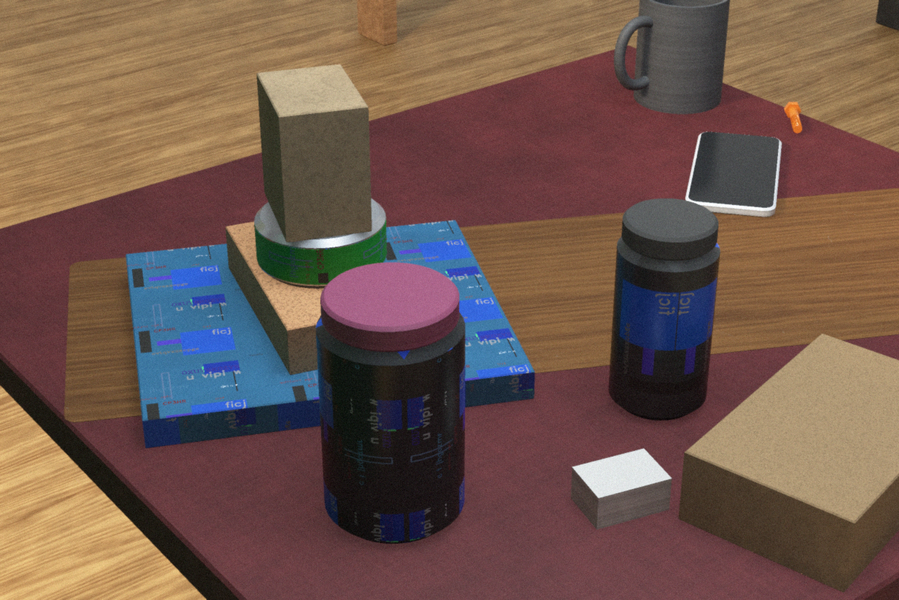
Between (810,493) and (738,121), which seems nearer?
(810,493)

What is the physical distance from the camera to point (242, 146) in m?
2.900

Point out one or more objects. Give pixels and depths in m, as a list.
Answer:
- jar [392,401]: 0.788 m
- bolt [793,116]: 1.340 m

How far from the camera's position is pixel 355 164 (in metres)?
0.945

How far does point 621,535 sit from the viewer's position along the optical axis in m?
0.847

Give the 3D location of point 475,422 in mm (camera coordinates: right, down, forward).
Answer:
(16, 75, 943)

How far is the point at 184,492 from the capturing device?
0.881m

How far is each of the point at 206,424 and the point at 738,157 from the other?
55.2 cm

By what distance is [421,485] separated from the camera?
0.818 m

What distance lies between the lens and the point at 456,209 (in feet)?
3.943

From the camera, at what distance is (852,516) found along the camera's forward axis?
786mm

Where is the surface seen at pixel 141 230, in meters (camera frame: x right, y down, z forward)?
(-0.234, -0.053, 1.171)

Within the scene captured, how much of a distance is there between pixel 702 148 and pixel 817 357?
39.7 centimetres

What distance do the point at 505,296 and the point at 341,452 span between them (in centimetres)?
29.4

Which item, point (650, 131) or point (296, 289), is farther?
point (650, 131)

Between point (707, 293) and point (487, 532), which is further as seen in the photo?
point (707, 293)

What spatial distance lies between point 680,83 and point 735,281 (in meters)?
0.312

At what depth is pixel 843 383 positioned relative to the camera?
89.5cm
